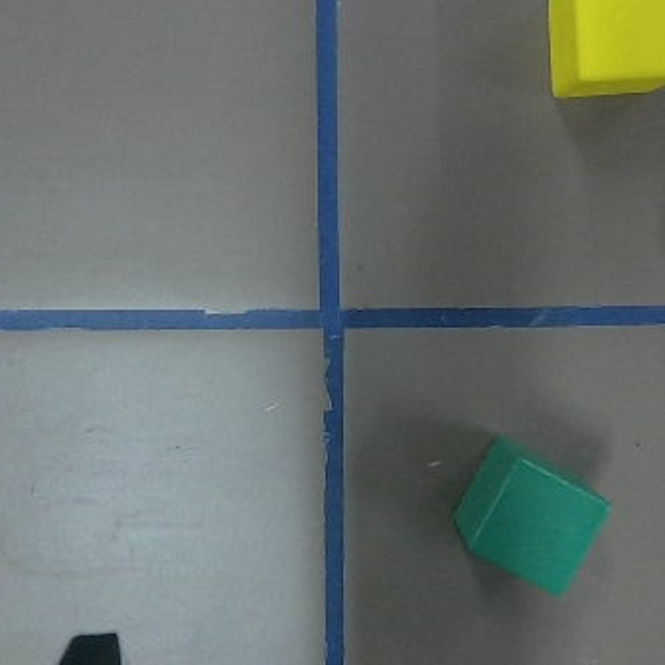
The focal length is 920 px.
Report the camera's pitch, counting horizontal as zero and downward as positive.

84°

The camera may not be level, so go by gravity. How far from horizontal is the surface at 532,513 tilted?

1°

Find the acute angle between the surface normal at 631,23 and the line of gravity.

1°

